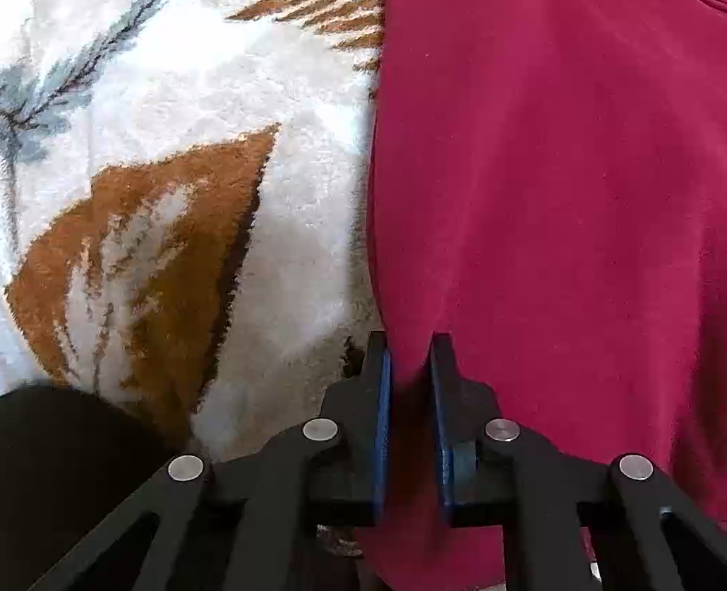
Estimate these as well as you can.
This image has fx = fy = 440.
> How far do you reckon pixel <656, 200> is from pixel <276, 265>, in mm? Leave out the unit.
137
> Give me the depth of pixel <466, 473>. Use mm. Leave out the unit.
74
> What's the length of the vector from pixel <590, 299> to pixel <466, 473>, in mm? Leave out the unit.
82
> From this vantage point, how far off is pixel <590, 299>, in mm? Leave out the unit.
127
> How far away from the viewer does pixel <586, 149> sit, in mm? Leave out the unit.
139
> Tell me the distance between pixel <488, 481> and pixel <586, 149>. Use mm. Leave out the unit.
126
